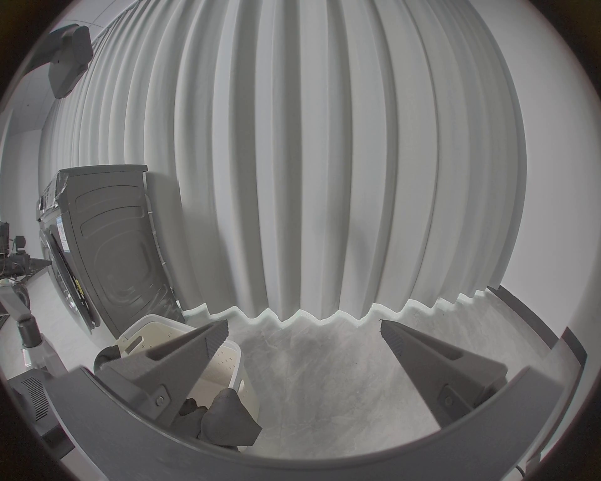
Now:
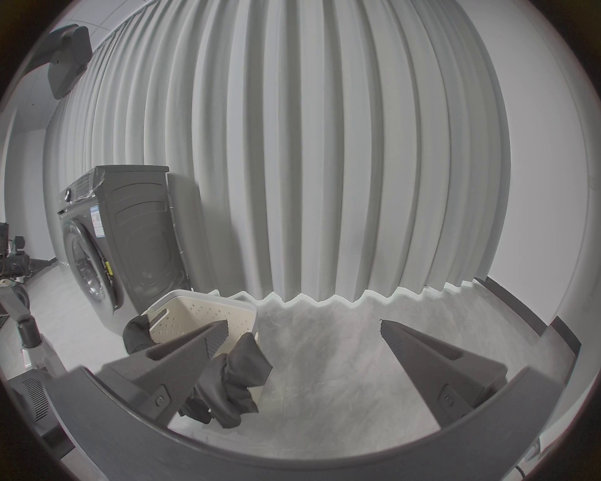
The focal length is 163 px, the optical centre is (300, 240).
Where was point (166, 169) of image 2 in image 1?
[144, 168]
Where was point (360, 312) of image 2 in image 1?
[367, 330]
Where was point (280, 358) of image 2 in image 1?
[275, 389]
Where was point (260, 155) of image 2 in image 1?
[250, 148]
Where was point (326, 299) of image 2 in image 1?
[329, 316]
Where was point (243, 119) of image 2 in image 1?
[229, 106]
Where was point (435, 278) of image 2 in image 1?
[450, 289]
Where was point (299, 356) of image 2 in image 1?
[297, 386]
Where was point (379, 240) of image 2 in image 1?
[391, 249]
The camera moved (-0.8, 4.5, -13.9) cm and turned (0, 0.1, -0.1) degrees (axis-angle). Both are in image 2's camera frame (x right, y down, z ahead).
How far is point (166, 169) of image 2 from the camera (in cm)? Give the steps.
Same point in image 1: (144, 168)
Lens distortion: too large to triangulate
Estimated depth ≈ 63.2 cm
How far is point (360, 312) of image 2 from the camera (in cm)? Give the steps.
Same point in image 1: (367, 330)
Lens distortion: too large to triangulate
Estimated depth ≈ 87.6 cm
